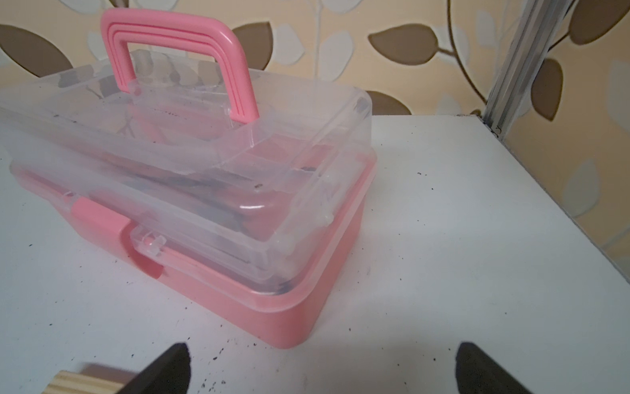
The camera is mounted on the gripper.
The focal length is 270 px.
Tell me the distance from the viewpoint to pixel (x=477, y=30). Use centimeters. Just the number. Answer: 41.5
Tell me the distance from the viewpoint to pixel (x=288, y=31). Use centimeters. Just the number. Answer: 42.2
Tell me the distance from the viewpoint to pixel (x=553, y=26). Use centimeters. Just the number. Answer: 38.2
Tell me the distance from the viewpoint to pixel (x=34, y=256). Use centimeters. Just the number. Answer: 25.2
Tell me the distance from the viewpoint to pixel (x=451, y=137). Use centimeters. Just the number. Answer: 42.3
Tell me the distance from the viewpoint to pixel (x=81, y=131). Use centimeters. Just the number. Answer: 15.7
